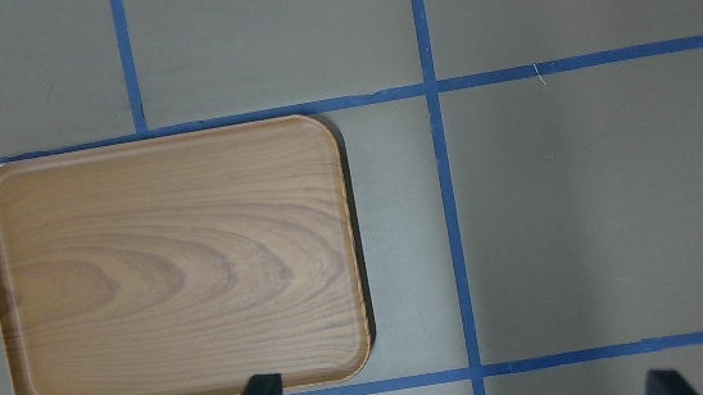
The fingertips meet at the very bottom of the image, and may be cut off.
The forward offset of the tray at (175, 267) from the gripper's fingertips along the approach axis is 0.334 m.
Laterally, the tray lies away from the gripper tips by 0.216 m to the left.
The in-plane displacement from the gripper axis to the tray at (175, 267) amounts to 0.216 m to the left and 0.059 m down.
